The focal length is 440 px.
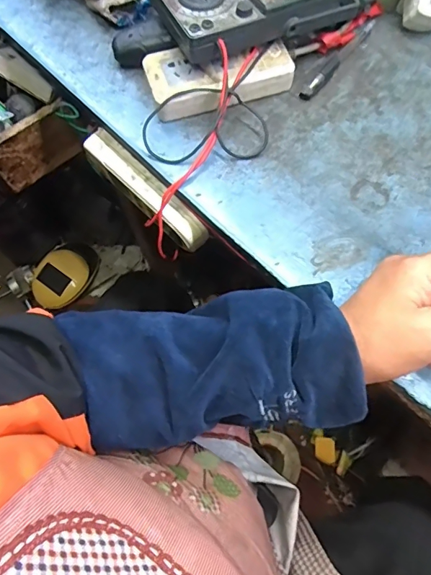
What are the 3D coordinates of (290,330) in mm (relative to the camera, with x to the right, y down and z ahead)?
(54, 30, 316)

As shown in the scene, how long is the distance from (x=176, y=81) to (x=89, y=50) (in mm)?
138

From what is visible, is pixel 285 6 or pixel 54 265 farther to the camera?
pixel 54 265

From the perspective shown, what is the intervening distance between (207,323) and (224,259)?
30.57 inches

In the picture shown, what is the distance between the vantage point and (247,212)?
0.42 metres

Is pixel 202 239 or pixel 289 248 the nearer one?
pixel 289 248

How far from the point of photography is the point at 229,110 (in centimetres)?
46.4

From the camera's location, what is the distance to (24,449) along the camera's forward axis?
22.8 centimetres

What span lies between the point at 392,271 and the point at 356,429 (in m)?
0.90

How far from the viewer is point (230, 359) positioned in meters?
0.31

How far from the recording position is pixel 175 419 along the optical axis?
32.3 cm

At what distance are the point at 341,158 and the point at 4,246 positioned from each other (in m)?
1.07

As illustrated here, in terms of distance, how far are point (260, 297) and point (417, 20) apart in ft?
1.24

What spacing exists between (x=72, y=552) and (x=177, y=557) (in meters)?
0.06

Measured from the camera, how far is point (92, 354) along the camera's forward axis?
1.055 ft

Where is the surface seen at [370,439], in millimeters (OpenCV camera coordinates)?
(375, 368, 1085)

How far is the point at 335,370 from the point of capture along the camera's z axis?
301 millimetres

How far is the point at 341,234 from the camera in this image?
1.344ft

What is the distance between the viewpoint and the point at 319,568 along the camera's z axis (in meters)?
0.44

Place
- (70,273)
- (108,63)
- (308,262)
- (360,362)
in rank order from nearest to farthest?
(360,362) < (308,262) < (108,63) < (70,273)

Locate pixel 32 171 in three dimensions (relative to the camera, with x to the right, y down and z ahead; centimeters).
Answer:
(-26.9, -17.1, 63.7)

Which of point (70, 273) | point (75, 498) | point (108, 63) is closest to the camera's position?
point (75, 498)

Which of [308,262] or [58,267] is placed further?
[58,267]
